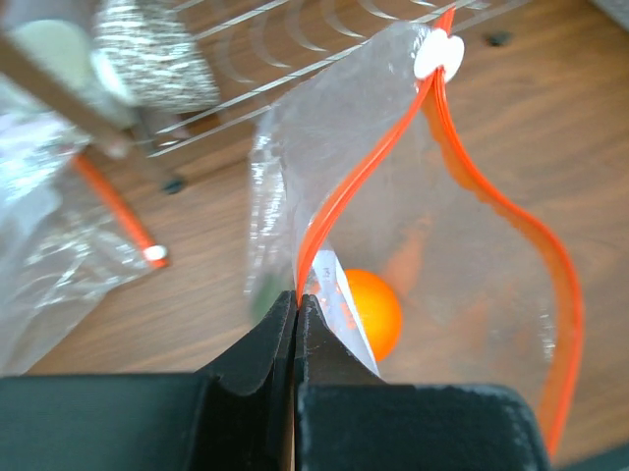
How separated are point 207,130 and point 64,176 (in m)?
0.153

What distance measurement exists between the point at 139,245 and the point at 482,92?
0.392 meters

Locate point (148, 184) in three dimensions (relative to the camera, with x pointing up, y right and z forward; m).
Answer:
(0.056, -0.181, 0.400)

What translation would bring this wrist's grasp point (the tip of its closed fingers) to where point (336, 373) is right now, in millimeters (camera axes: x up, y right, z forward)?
(-4, 11, -69)

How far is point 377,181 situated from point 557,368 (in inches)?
9.78

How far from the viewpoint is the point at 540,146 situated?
1.318ft

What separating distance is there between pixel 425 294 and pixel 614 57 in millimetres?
340

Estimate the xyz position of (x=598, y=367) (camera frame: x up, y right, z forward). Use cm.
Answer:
(-12.7, 27.4, 37.4)

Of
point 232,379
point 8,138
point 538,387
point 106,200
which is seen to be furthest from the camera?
point 106,200

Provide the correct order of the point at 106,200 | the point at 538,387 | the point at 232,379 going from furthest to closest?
the point at 106,200 > the point at 538,387 > the point at 232,379

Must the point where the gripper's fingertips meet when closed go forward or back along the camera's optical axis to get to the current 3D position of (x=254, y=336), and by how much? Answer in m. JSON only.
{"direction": "back", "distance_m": 0.047}

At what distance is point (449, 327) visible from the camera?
1.194 feet

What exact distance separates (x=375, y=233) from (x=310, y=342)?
26.5 cm

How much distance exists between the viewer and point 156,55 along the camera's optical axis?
28.0cm

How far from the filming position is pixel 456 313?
36.0 cm

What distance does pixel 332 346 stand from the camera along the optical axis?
0.096 m

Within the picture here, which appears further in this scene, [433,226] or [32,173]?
[433,226]

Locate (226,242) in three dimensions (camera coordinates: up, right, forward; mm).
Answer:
(-4, -96, 392)

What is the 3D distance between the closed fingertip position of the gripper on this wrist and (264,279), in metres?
0.244

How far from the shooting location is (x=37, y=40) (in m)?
0.317

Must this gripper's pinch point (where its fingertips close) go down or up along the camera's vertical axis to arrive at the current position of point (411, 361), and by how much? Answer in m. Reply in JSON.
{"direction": "down", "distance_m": 0.095}

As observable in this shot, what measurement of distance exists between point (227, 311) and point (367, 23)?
0.344 metres

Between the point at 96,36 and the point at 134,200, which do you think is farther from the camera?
the point at 134,200

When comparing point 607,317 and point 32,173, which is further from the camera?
point 607,317

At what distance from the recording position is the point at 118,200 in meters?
0.392

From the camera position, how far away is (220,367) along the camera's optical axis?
0.081m

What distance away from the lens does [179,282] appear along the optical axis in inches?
15.25
